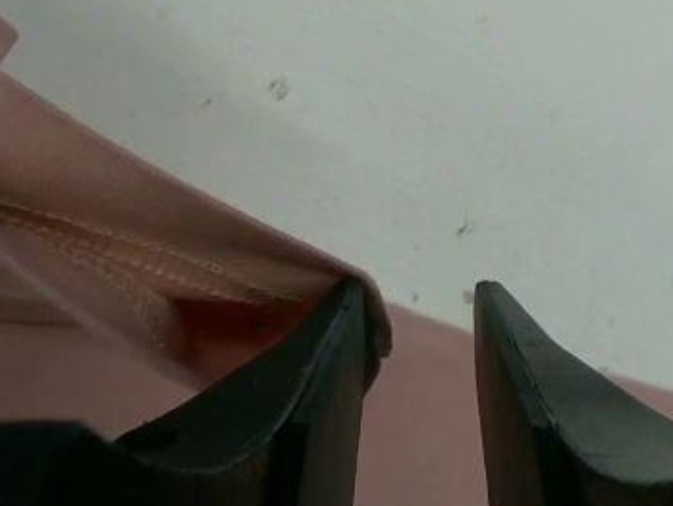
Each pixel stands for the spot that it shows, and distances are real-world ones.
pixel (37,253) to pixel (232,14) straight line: 158 millimetres
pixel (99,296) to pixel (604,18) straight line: 274 millimetres
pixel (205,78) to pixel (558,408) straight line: 213 millimetres
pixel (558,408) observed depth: 84 millimetres
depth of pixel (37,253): 141 millimetres
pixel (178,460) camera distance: 70 millimetres
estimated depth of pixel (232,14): 274 millimetres
